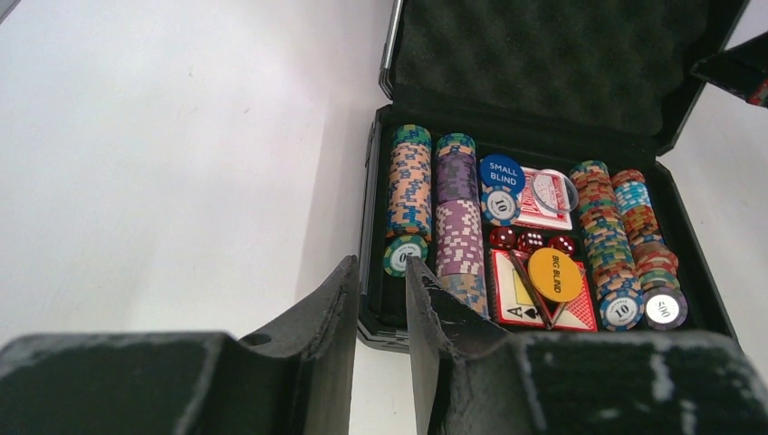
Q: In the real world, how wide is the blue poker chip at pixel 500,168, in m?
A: 0.05 metres
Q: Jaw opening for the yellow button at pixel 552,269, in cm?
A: 5 centimetres
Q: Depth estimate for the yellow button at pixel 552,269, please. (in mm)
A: 325 millimetres
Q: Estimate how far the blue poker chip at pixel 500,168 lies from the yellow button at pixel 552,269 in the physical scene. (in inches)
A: 4 inches
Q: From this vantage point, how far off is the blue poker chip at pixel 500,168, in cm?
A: 38 centimetres
